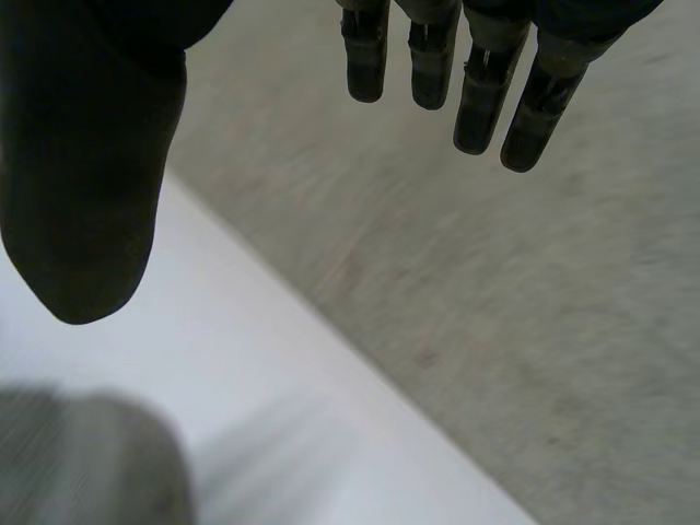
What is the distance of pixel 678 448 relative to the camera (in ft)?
1.767

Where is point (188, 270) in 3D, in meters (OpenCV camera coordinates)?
(-0.219, 0.016, 0.598)

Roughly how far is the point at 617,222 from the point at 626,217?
0.039 ft

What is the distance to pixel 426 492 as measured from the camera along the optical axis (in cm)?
51.0

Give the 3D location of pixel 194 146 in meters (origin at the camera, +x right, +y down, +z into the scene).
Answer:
(-0.293, -0.218, 0.828)

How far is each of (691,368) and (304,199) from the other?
592 millimetres

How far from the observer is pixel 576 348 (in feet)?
1.906

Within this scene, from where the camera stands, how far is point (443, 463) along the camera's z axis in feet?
1.916

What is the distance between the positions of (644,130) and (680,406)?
0.351 meters

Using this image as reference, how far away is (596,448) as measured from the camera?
0.575 m

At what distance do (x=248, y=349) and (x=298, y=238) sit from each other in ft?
0.850

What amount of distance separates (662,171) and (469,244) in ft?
0.830

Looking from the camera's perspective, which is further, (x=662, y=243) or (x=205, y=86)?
(x=205, y=86)

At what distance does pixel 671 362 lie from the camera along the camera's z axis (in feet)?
1.769

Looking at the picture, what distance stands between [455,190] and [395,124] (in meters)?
0.142

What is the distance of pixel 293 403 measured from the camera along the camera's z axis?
0.503m

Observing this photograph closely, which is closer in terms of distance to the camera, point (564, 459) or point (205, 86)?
point (564, 459)

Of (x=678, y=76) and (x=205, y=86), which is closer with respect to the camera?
(x=678, y=76)

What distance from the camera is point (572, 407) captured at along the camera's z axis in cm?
58.5

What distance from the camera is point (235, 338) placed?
538 millimetres

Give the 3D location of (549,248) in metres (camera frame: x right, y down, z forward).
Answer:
(0.280, -0.014, 0.591)
